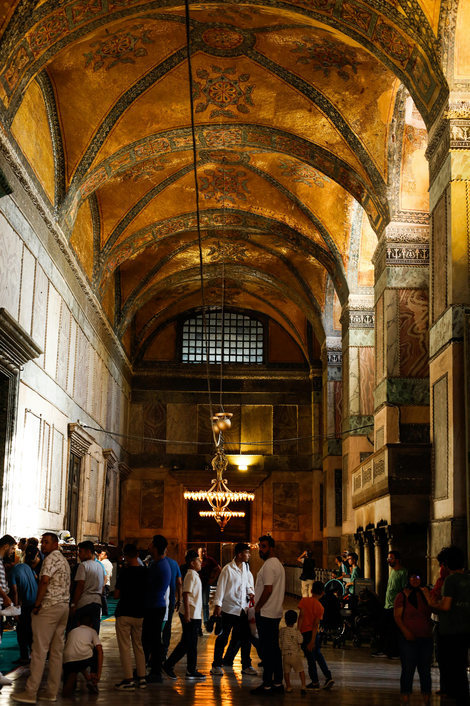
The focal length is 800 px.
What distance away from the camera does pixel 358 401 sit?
18.4 metres

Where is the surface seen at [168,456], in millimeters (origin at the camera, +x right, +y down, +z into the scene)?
(-2230, 3451, 26688)

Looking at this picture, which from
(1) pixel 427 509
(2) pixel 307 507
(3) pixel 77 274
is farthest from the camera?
(2) pixel 307 507

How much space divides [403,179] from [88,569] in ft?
31.5

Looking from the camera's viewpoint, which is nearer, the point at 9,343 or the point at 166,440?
the point at 9,343

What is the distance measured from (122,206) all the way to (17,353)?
785cm

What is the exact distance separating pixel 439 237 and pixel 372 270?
7.68m

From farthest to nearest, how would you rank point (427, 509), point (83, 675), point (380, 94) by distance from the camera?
1. point (380, 94)
2. point (427, 509)
3. point (83, 675)

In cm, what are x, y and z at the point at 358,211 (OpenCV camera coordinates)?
(277, -317, 1786)

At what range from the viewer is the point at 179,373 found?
27391 millimetres

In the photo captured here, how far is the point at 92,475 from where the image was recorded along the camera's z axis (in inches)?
773

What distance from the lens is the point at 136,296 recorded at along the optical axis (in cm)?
2348

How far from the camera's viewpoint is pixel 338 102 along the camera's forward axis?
14.2 m

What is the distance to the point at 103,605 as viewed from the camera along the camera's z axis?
8039 millimetres

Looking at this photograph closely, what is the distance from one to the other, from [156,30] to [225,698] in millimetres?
10511

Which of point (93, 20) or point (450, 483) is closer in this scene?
point (450, 483)

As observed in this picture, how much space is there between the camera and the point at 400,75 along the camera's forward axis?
11.6m

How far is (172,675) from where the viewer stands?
24.8 feet

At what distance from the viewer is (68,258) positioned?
16.3m

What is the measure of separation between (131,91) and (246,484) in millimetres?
15091

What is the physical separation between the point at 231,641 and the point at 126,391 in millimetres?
18393

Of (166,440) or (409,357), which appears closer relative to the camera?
(409,357)

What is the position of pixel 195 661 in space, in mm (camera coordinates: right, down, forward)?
(-378, 2937, 7609)
